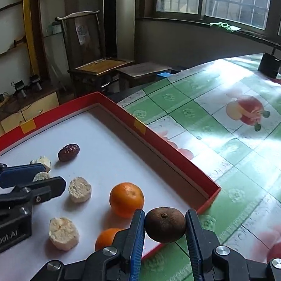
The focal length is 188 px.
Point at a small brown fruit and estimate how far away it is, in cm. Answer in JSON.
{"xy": [165, 224], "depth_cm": 10.4}
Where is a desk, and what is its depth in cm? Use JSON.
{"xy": [266, 171], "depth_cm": 24.4}
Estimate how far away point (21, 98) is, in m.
1.259
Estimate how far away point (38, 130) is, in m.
0.254
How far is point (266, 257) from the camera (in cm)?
16.0
